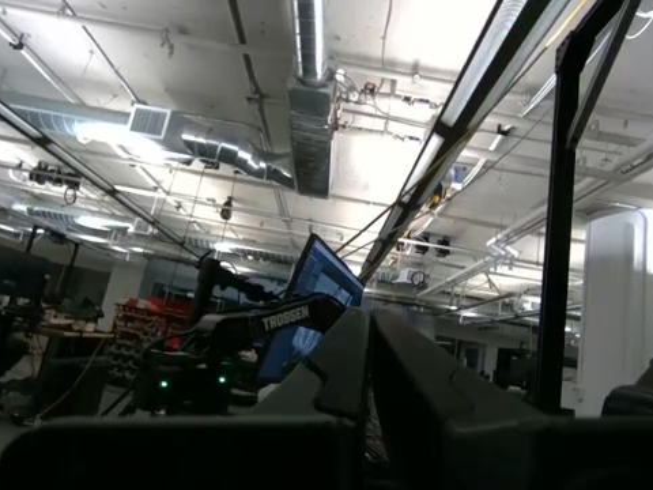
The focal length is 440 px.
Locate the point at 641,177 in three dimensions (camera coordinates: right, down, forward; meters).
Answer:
(2.510, -0.537, 3.467)

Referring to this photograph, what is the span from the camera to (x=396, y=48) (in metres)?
2.747

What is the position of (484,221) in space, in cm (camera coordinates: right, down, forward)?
(167.9, -25.2, 465.3)

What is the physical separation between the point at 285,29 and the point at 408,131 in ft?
4.023

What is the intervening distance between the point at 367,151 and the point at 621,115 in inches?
72.87

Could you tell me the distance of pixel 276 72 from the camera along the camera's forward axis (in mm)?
3151

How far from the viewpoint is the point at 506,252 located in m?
4.874

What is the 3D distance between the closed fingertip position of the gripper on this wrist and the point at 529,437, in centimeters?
7.1

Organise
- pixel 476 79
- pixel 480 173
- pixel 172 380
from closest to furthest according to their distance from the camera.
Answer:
pixel 172 380 → pixel 476 79 → pixel 480 173

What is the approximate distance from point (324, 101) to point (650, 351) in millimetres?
2985

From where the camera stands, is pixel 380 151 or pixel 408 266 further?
pixel 408 266

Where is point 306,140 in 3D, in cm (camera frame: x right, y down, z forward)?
(-15.1, -80.1, 340.5)

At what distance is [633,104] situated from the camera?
2.814m

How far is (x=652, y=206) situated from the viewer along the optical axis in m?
3.585

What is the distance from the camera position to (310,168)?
3778mm

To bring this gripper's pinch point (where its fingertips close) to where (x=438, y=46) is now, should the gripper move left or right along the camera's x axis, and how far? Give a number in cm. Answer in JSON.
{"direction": "right", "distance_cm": 66.9}

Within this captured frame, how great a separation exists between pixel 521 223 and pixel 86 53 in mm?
3925

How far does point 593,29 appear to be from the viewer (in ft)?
2.831

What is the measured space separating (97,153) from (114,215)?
0.956 m

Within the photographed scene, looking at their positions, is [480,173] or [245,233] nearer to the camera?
[480,173]

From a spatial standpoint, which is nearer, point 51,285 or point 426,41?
point 426,41

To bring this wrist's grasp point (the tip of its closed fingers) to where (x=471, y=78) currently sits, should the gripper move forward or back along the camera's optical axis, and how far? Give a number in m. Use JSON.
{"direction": "forward", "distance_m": 1.858}

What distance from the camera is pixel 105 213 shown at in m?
5.302

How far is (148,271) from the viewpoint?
5.227 metres

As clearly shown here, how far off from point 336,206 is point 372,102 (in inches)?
74.98

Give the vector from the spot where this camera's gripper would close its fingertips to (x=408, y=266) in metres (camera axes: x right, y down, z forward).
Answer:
(0.984, 0.235, 5.216)

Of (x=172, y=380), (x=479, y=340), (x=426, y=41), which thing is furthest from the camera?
(x=479, y=340)
